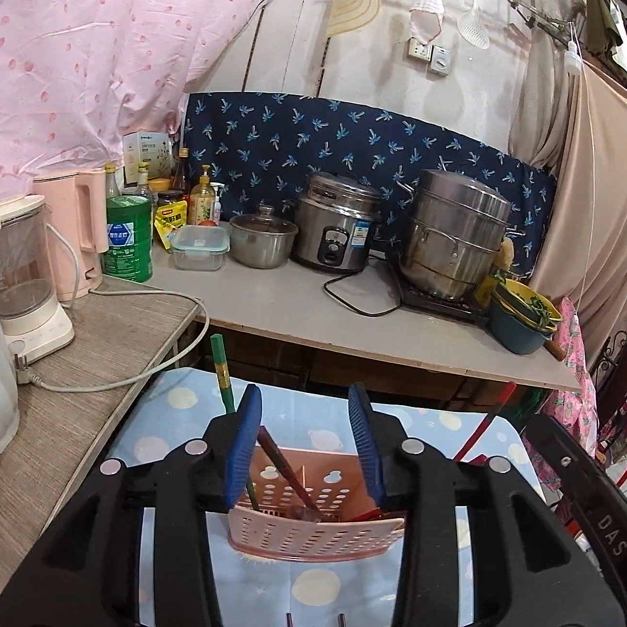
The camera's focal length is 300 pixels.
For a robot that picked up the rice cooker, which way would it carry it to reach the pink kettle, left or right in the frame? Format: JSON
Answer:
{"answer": "left"}
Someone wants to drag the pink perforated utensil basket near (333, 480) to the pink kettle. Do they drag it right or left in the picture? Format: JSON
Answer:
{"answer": "left"}
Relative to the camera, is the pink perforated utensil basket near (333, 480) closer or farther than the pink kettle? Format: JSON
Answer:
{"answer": "closer"}
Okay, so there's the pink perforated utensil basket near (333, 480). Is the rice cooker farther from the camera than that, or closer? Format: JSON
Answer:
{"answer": "farther"}
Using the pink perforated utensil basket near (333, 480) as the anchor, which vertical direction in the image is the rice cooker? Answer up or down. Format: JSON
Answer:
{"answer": "up"}
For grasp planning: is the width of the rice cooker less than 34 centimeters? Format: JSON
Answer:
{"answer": true}
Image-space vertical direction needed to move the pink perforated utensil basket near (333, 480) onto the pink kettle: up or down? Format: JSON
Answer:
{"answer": "up"}
